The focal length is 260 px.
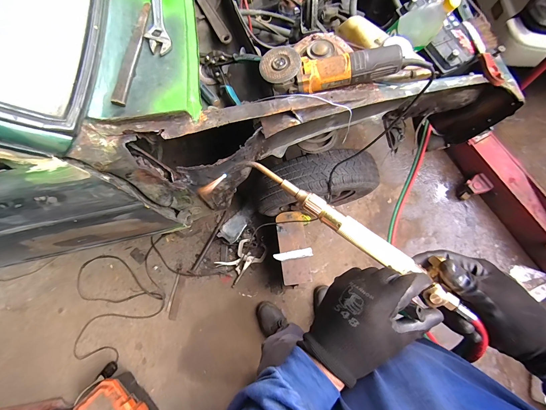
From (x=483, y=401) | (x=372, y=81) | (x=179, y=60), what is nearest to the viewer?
(x=483, y=401)

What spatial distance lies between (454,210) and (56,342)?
2.264 m

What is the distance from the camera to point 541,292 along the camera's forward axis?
4.783 ft

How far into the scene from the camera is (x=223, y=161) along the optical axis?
643mm

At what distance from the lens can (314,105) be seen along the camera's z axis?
22.24 inches

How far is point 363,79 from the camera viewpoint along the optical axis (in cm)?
54.9

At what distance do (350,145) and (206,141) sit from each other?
3.019 ft

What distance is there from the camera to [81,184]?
18.94 inches

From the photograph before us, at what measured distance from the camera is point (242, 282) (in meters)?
1.376

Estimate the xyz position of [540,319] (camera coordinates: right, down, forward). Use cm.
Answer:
(29.5, 12.6, 29.0)

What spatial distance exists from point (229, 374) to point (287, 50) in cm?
134.9

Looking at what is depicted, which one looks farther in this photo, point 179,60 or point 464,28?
point 464,28

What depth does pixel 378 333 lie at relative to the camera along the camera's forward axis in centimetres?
27.2

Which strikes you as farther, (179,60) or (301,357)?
(179,60)

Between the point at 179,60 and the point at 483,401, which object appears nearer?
the point at 483,401

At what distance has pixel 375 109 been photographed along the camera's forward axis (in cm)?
69.8

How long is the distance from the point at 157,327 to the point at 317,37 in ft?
4.619

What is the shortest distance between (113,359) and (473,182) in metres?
2.137

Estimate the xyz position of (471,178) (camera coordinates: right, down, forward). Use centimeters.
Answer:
(115.4, -15.4, 152.8)

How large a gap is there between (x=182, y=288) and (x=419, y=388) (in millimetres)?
1287

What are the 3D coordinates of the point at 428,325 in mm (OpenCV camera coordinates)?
(174, 135, 294)

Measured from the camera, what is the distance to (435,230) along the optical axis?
1.541 m

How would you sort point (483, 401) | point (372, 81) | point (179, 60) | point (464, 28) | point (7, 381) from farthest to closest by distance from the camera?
point (7, 381), point (464, 28), point (372, 81), point (179, 60), point (483, 401)
